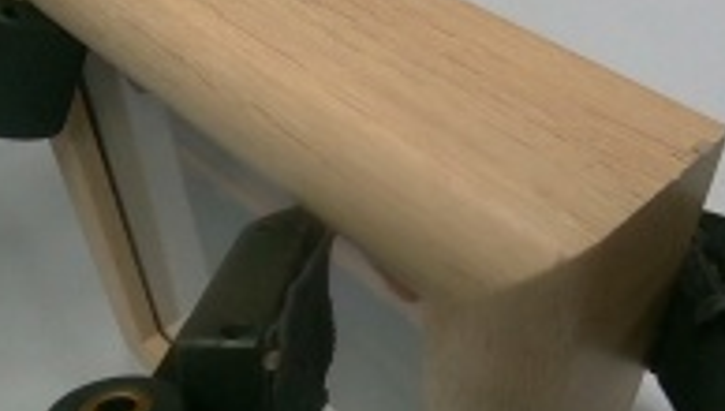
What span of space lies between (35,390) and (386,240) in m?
0.161

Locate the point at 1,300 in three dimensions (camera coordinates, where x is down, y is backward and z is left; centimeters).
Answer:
(2.6, -22.7, 9.9)

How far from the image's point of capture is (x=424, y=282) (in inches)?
2.85

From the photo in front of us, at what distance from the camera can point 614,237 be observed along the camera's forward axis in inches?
2.68

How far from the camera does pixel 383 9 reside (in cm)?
9.6

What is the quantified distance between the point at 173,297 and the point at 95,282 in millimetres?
66

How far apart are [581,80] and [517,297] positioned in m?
0.029

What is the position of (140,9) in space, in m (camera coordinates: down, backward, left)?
(-0.026, -0.111, 0.029)

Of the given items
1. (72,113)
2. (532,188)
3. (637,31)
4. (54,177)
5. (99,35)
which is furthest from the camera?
(637,31)

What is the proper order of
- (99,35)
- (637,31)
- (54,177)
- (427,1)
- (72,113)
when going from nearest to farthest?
(427,1) < (99,35) < (72,113) < (54,177) < (637,31)

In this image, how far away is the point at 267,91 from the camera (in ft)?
0.320

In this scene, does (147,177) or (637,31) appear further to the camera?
(637,31)

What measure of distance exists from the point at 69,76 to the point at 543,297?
3.93 inches

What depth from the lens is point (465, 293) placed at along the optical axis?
68mm

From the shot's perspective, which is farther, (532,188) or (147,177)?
(147,177)

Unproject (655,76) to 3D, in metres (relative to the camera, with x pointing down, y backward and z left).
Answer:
(-0.045, -0.280, -0.103)

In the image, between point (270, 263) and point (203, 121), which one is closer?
point (270, 263)

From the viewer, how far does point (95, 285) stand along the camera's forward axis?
0.229 m

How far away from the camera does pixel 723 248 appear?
87mm

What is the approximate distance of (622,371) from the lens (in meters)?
0.088

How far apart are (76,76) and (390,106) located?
79 millimetres

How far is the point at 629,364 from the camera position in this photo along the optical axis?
0.089 metres
